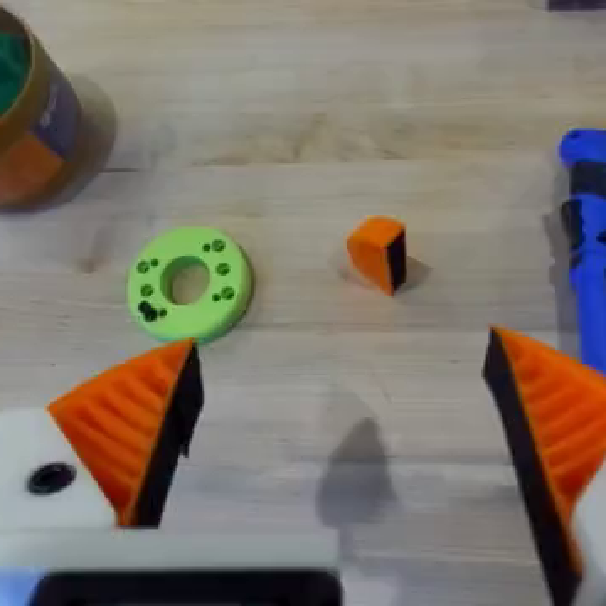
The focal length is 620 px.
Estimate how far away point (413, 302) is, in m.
0.440
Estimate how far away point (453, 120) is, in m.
0.482
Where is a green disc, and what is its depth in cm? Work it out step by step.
Position in the image: (186, 246)
Endpoints: (127, 285), (251, 285)
Size in pixels = 251 - 127 = 124 px
True size ≈ 9.2 cm
Depth = focal length · true size / size in pixels = 620 · 9.2 / 124 = 46.0 cm
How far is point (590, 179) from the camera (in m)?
0.415
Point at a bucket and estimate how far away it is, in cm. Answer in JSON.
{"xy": [14, 167], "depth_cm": 44.8}
